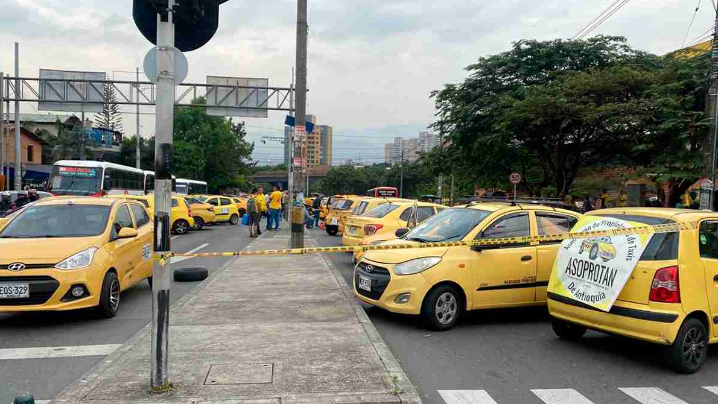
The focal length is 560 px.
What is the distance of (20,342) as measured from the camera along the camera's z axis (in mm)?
6572

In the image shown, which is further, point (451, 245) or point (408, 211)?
point (408, 211)

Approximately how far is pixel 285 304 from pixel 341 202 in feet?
43.5

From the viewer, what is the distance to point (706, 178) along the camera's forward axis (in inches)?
509

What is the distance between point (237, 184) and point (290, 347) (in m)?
68.4

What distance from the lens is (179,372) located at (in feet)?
16.9

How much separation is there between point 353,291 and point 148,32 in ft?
18.1

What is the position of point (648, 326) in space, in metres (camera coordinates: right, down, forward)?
(2.90, 1.25, 5.63)

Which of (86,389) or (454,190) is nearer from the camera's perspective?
(86,389)

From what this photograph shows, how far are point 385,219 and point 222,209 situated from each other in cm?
1834

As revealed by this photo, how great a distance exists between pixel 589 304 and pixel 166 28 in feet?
16.6

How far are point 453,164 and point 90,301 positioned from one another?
2498 cm

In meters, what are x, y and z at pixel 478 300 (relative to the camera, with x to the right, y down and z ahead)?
(1.58, 1.30, 7.42)

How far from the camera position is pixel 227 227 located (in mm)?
28774

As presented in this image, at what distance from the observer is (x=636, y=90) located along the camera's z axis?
65.2 ft

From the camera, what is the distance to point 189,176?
58.5 m

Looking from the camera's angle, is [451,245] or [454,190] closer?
[451,245]

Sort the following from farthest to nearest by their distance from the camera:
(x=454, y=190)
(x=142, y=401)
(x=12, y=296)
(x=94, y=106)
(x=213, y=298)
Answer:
(x=454, y=190), (x=94, y=106), (x=213, y=298), (x=12, y=296), (x=142, y=401)

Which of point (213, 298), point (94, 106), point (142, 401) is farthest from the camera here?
point (94, 106)

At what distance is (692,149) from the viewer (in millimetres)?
16941

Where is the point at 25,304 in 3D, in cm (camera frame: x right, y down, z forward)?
(-399, 122, 674)

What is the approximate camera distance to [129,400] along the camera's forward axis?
4.46 metres

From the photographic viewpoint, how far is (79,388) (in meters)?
4.71
